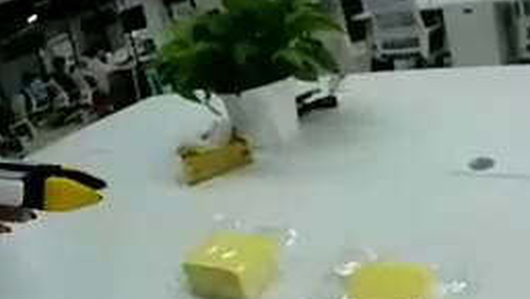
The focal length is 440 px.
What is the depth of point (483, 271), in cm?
38.4
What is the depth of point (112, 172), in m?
1.03
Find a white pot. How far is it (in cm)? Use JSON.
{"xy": [262, 112], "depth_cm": 84.5}
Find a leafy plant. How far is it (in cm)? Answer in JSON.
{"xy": [258, 40], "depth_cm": 79.9}
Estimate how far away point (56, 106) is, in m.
5.22
